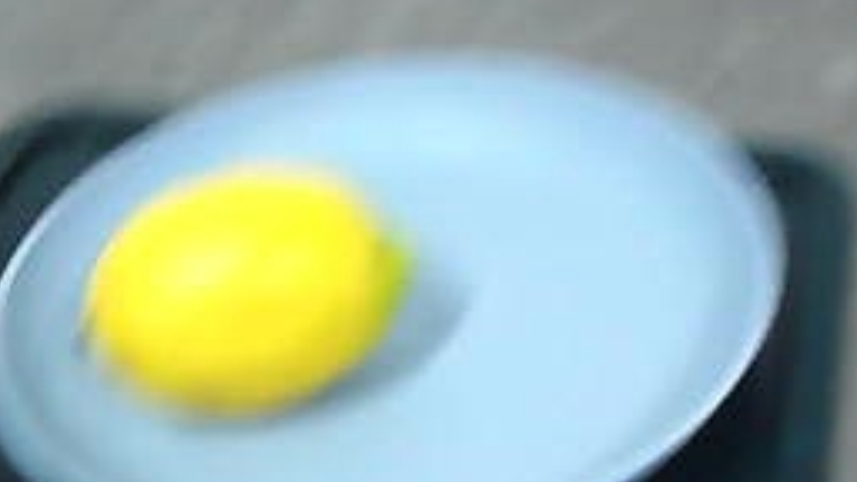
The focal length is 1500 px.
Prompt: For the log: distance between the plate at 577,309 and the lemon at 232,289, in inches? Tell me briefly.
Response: 3.9 in

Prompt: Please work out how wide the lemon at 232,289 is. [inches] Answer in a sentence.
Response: My estimate is 2.8 in.

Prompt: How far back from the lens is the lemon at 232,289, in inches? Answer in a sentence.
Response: It's 13.7 in away.

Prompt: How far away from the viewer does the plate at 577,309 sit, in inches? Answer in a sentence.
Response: I'd say 15.8 in.

